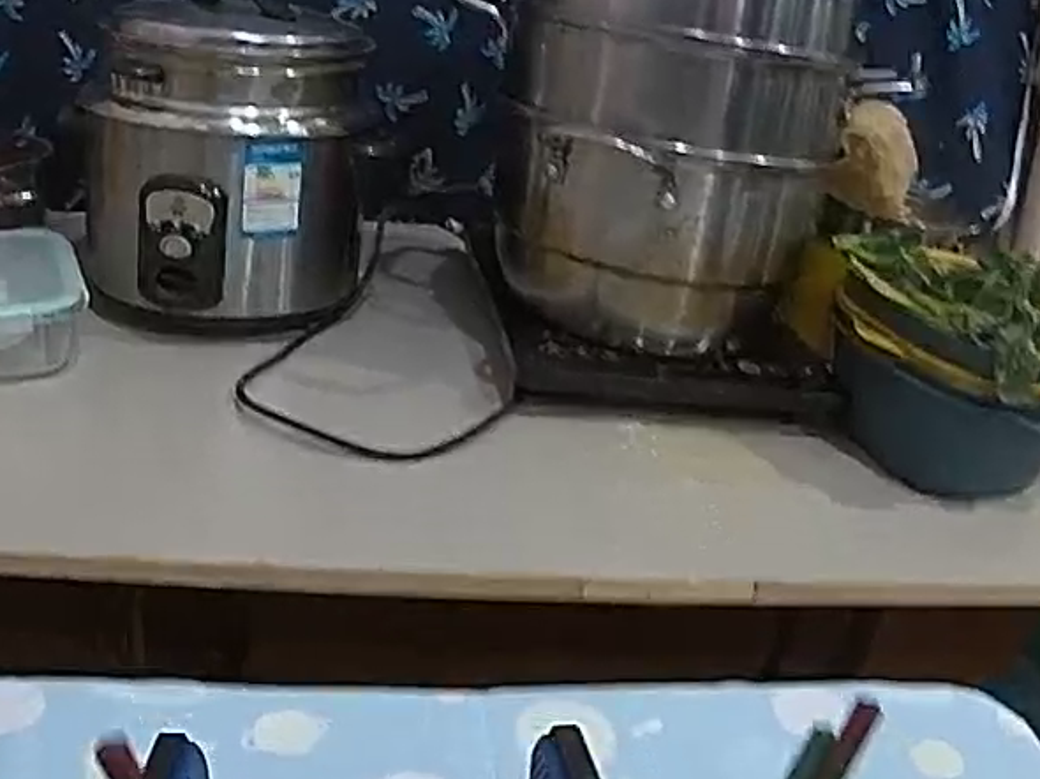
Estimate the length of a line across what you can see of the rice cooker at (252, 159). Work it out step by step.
True span ≈ 23.6 cm
Edge pixels: (85, 159), (372, 159)
Span in pixels = 372 − 85 = 287 px
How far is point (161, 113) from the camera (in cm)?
80.4
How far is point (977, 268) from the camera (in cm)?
70.1
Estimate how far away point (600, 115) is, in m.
0.752
